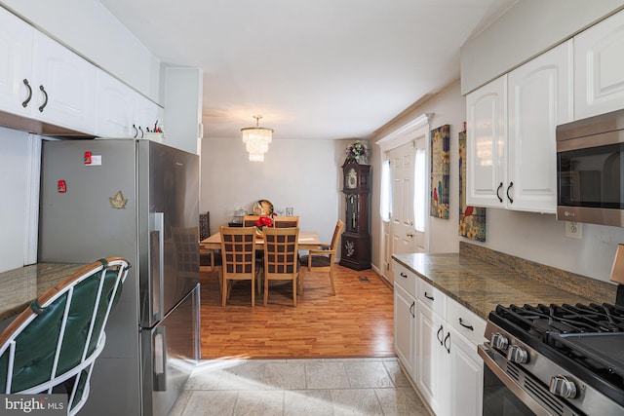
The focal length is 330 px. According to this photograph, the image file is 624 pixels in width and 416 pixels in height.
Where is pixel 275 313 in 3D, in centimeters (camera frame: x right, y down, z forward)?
(-42, 120, 378)

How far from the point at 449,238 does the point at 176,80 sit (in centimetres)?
274

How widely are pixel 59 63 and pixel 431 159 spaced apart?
122 inches

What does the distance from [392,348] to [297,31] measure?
103 inches

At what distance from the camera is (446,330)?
5.69 feet

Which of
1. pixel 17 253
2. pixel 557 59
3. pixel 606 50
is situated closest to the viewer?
pixel 606 50

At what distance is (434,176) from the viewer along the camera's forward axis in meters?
3.35

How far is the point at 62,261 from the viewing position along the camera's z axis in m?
1.79

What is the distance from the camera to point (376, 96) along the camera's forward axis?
348 cm

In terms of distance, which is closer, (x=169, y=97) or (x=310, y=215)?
(x=169, y=97)

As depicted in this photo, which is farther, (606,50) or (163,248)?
(163,248)

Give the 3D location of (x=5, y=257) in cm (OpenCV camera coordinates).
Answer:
(-154, 25, 167)

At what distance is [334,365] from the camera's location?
2.62 metres

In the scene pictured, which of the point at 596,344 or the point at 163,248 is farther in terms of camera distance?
the point at 163,248

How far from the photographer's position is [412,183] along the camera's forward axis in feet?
13.5

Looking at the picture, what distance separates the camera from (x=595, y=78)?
4.11 ft

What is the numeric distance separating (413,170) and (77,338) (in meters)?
3.68

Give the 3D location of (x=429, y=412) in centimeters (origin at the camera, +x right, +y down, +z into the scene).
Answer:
(72, 125, 202)

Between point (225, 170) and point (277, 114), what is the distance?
235cm

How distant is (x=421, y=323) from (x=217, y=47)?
7.53 feet

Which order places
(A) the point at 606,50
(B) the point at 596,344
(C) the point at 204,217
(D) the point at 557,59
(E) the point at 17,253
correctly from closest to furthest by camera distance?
(B) the point at 596,344 → (A) the point at 606,50 → (D) the point at 557,59 → (E) the point at 17,253 → (C) the point at 204,217

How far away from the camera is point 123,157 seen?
173cm

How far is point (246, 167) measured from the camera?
20.6 feet
